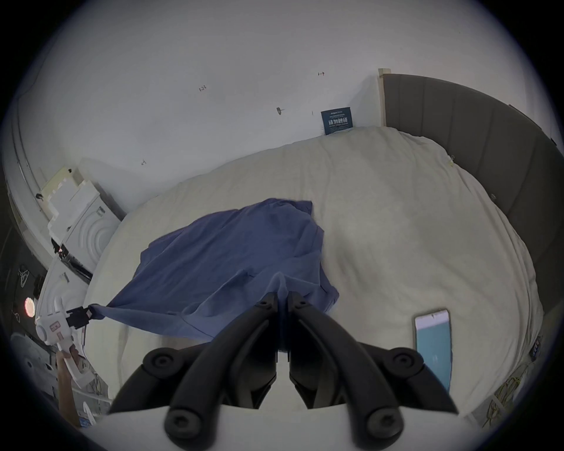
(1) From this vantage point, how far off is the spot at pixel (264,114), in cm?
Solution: 76.9
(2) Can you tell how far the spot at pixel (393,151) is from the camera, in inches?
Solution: 18.6
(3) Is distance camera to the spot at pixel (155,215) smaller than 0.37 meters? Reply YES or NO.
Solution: NO
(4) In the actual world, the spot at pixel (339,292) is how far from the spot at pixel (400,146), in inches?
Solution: 22.8
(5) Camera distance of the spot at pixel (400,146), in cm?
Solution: 47.6
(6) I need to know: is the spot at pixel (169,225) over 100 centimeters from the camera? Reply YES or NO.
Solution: NO
